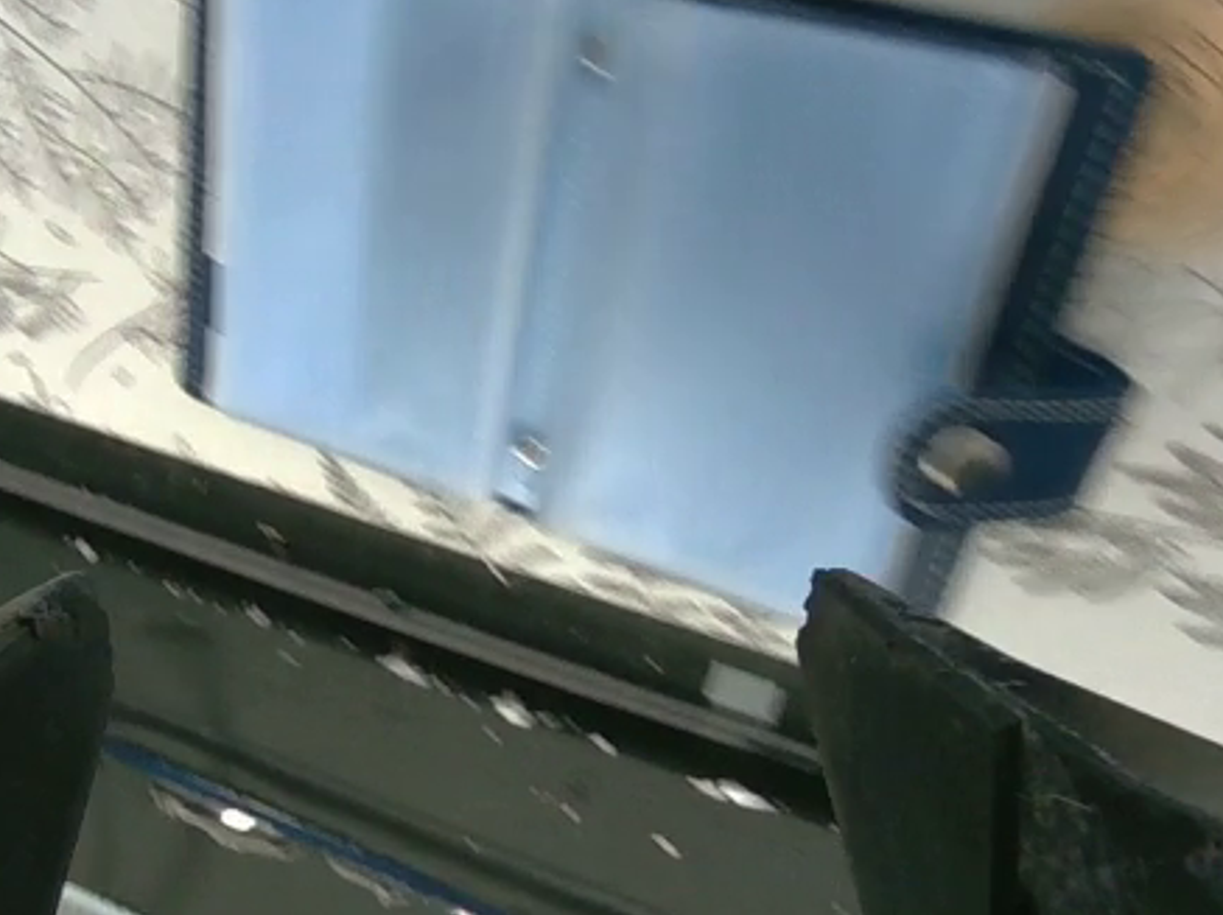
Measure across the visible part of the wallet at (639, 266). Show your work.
Physical size ~ 16.2 cm
Endpoints: (193, 177), (1110, 361)
Apparent size = sqrt((1110 - 193)**2 + (361 - 177)**2) = 935 px
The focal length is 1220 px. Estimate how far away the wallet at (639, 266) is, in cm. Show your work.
Distance = focal length * physical size / apparent size = 1220 * 16.2 / 935 = 21.1 cm
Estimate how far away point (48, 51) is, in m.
0.243
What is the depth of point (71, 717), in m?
0.134
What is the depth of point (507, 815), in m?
0.273
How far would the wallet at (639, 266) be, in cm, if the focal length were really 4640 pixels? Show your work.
Distance = focal length * physical size / apparent size = 4640 * 16.2 / 935 = 80.4 cm
